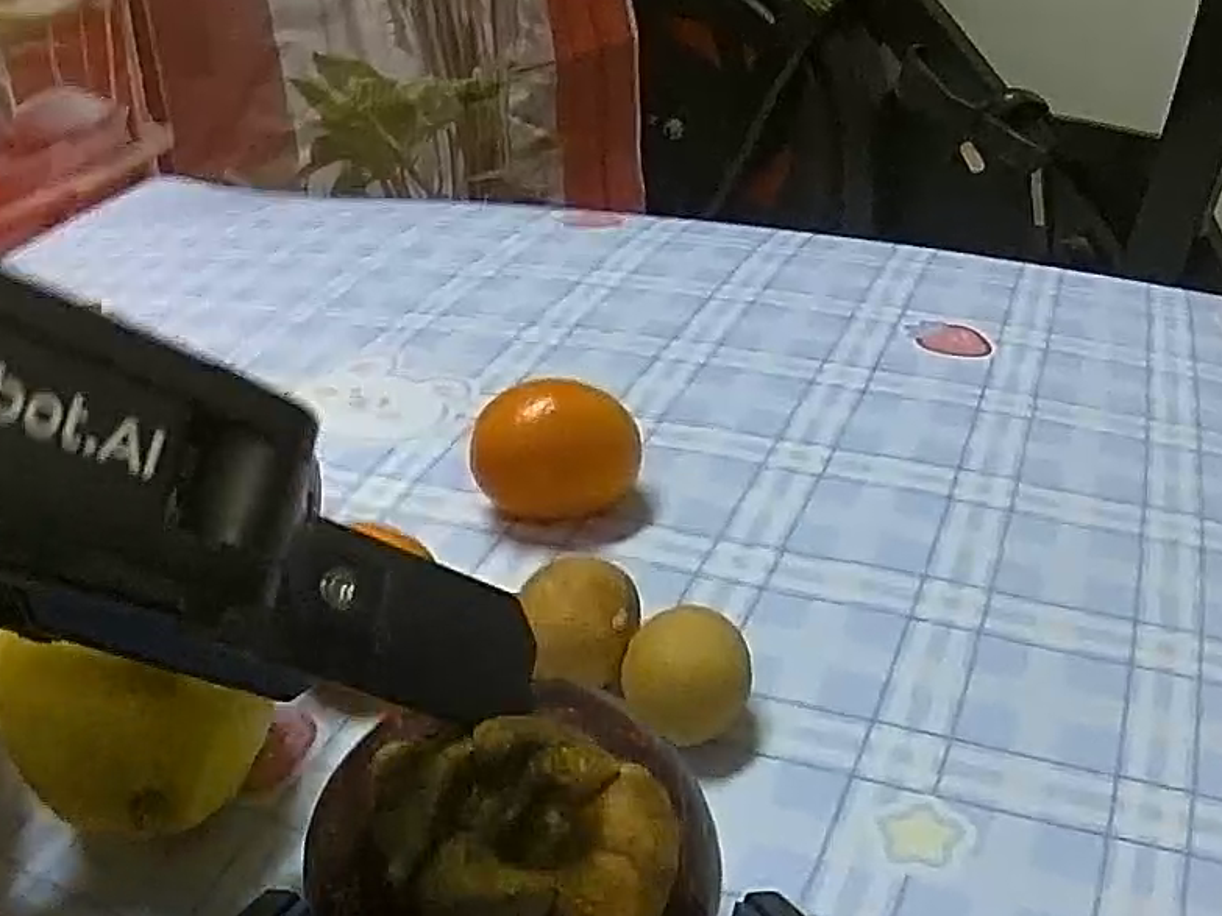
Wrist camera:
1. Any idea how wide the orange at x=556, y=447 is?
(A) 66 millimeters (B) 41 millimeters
B
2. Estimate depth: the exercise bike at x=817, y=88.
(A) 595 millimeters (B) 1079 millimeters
B
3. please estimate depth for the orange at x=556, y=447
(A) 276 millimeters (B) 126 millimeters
A
